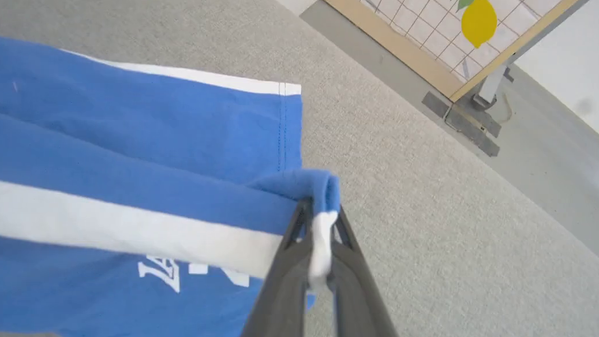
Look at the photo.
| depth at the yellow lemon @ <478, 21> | 59.9 cm |
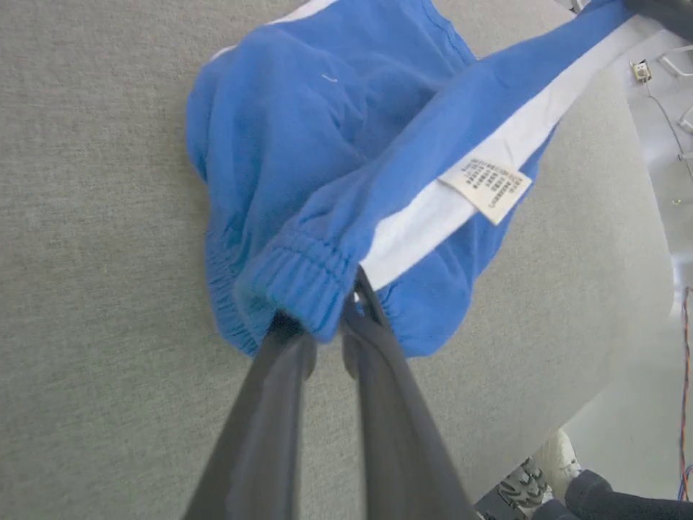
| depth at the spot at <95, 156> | 13.5 cm |
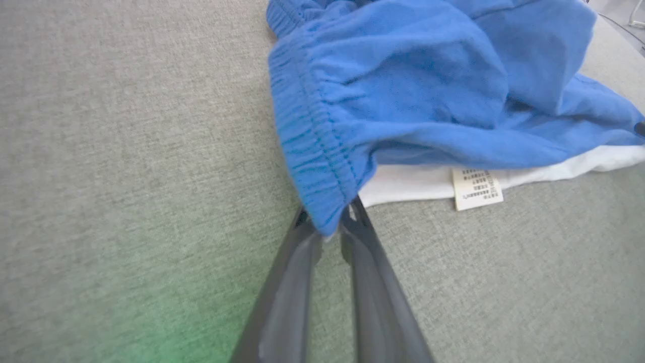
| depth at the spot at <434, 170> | 14.6 cm |
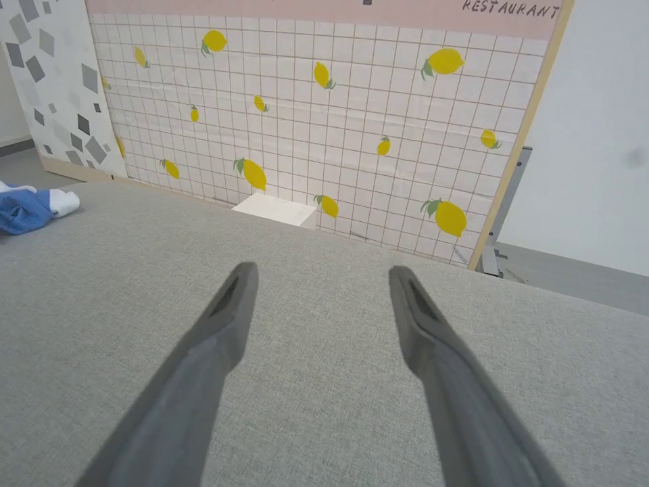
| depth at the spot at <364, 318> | 32.2 cm |
